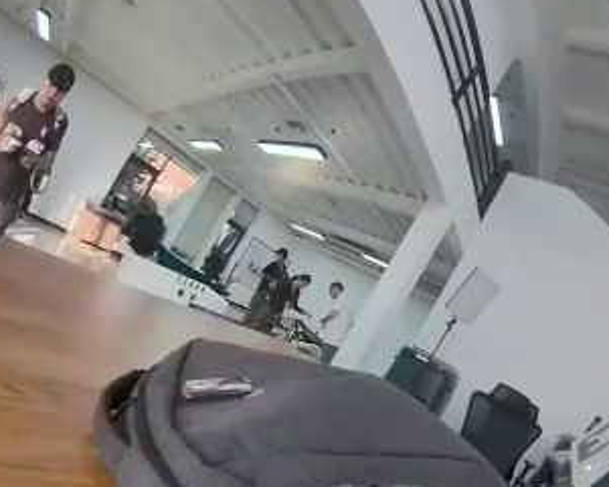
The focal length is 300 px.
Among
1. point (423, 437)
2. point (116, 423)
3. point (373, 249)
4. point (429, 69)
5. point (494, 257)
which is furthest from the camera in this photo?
point (373, 249)

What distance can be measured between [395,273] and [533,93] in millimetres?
3090

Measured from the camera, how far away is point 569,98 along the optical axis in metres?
3.35

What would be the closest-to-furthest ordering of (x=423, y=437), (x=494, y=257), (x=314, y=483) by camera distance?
(x=314, y=483)
(x=423, y=437)
(x=494, y=257)

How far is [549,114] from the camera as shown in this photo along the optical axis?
3446 millimetres

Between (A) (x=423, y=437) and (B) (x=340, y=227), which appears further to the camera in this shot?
(B) (x=340, y=227)

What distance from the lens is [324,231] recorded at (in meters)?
5.30

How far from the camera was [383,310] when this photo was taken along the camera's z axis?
8.426 feet

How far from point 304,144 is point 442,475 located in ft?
11.10

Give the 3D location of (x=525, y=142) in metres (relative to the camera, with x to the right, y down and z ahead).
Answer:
(2.934, -1.602, 3.680)

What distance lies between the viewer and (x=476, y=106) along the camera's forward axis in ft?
9.27

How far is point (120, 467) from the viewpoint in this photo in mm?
185

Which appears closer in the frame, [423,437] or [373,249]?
[423,437]

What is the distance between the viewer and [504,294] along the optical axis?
265.7 centimetres

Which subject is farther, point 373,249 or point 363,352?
point 373,249

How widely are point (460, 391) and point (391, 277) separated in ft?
4.22

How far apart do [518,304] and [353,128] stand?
237.2 centimetres

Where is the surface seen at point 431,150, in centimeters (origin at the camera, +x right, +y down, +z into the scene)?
(95.9, -77.0, 232.1)

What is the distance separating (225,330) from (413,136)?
201.9cm

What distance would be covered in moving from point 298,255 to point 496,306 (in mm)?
3527

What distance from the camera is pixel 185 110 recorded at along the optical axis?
14.791 ft

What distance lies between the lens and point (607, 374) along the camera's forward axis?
5.585 ft

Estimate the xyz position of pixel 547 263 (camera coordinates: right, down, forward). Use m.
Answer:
(2.456, 0.069, 2.563)
